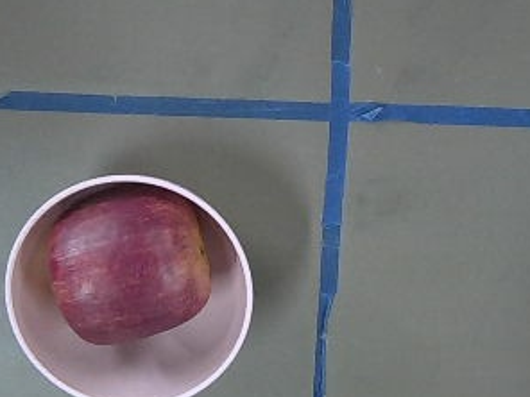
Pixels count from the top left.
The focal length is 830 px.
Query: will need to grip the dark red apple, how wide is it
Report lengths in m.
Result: 0.073 m
